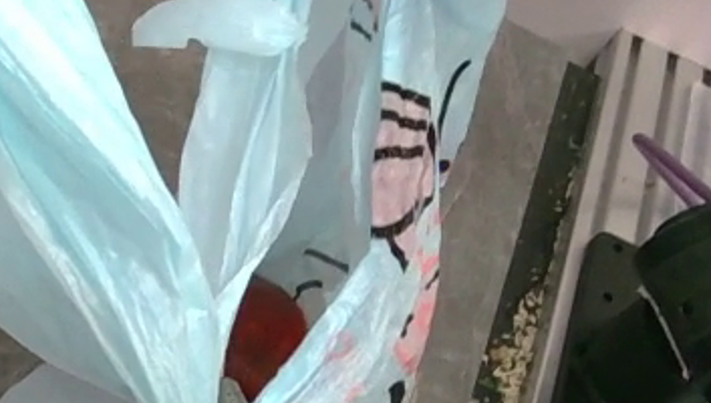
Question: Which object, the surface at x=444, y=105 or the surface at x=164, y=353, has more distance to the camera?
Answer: surface at x=444, y=105

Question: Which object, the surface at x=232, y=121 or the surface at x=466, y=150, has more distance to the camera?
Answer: surface at x=466, y=150

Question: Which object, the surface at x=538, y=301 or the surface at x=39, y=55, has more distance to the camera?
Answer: surface at x=538, y=301

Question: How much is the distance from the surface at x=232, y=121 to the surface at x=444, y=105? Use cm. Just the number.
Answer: 7.8

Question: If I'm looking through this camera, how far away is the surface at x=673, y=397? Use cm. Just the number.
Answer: 45.8

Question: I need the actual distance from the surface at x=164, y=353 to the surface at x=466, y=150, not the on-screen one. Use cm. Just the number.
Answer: 49.7

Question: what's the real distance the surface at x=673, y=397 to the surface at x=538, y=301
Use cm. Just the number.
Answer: 10.8

